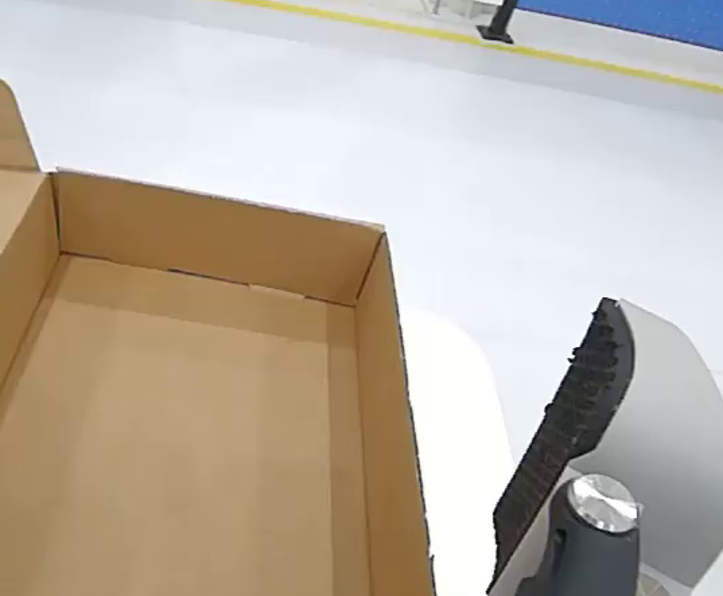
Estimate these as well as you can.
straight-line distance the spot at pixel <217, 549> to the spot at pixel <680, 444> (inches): 10.2
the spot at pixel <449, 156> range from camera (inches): 82.1
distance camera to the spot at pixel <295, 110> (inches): 80.8
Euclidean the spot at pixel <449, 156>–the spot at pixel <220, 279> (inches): 68.5
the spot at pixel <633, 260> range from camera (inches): 75.4
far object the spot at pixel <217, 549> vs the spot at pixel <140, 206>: spot at pixel <140, 206>
